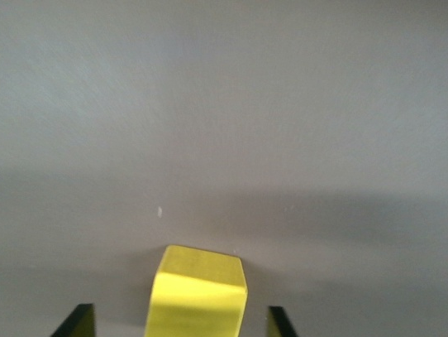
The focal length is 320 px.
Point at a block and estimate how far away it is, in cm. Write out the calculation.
Position in the image: (197, 302)
Opposite edges: (150, 297), (242, 315)
Apparent size = sqrt((242 - 150)**2 + (315 - 297)**2) = 94 px
Physical size ~ 4.9 cm
Depth = focal length * physical size / apparent size = 320 * 4.9 / 94 = 16.7 cm
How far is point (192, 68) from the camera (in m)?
0.193
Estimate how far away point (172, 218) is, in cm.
20.9
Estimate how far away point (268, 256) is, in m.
0.211
